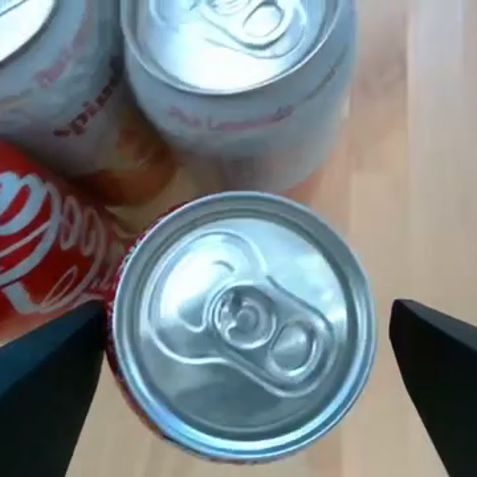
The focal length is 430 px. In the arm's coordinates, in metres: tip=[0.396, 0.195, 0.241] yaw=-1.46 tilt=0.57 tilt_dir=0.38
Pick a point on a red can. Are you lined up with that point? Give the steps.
Red can: pixel (239, 325)
Going straight down, the gripper lands at: (243, 317)
Offset right in the picture ≈ 0.001 m
Offset up in the picture ≈ -0.002 m
Picture right, in the arm's axes = (cos(yaw), sin(yaw)) = (cos(-1.46), sin(-1.46)) = (0.111, -0.994)
Picture up, in the arm's axes = (-sin(yaw), cos(yaw)) = (0.994, 0.111)
Move = offset right × picture right + offset up × picture up = 0.001 × (0.111, -0.994) + (-0.002) × (0.994, 0.111) = (-0.002, -0.001) m
New position = tip + move = (0.396, 0.195) + (-0.002, -0.001) = (0.394, 0.194) m
Distance to move = √((-0.002)² + (-0.001)²) = 0.002 m
Lined up (within 0.02 m)? 0.002 < 0.02, so yes
